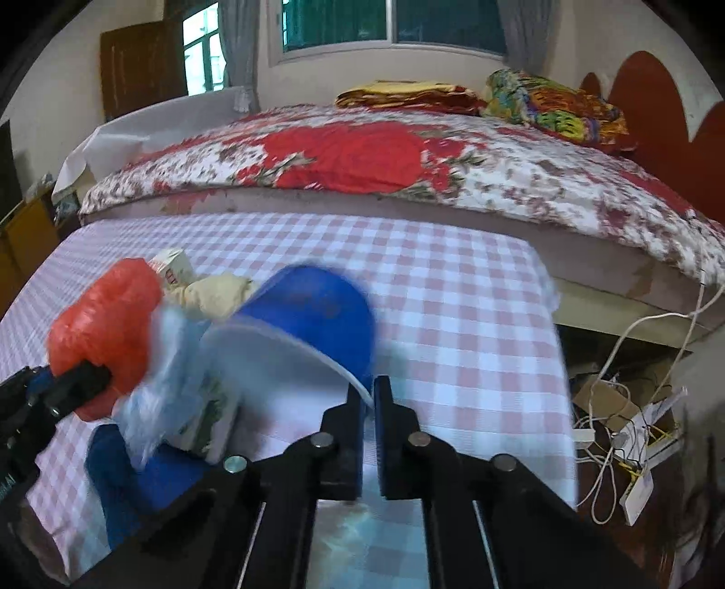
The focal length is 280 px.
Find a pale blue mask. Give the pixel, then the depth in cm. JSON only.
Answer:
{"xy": [154, 390], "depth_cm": 9.2}

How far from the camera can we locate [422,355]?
0.182 meters

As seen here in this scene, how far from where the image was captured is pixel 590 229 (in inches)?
10.33

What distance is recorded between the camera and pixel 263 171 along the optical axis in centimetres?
35.3

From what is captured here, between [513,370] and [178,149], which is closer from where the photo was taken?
[513,370]

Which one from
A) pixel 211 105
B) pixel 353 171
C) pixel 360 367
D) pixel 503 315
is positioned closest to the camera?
pixel 360 367

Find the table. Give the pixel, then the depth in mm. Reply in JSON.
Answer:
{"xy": [476, 317], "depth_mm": 202}

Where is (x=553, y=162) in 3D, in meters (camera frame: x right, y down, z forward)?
(0.271, -0.218, 0.292)

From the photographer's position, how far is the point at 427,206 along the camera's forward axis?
32.2 cm

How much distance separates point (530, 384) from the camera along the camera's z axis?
0.514 ft

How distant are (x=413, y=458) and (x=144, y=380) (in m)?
0.114

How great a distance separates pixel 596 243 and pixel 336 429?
0.401m

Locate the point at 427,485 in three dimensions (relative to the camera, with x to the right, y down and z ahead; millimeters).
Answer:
(16, 45, 61)

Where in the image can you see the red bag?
[107, 331]

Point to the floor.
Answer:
[645, 540]

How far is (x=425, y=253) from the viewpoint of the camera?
0.263 metres

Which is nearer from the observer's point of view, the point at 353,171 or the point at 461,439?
the point at 461,439

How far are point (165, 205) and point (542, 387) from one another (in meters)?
0.649

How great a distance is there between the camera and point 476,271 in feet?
0.792

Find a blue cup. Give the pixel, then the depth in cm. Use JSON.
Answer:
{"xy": [313, 317], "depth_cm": 10.6}

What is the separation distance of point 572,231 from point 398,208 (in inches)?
9.28

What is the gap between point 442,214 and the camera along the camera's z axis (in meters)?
0.322
